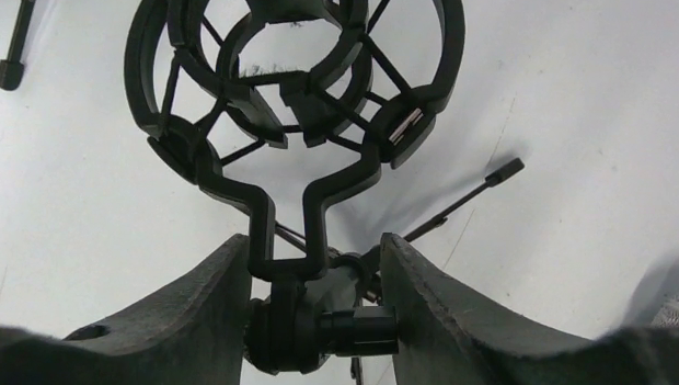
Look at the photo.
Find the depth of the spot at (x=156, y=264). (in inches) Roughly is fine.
About 12 in.
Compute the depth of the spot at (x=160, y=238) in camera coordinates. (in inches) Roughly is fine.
Somewhere near 12 in.
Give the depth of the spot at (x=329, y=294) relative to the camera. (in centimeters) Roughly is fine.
Its depth is about 12 cm.
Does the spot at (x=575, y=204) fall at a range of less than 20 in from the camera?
Yes.
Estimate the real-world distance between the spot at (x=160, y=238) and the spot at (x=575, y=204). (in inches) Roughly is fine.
They're about 10 in apart.
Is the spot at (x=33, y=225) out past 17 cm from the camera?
Yes.
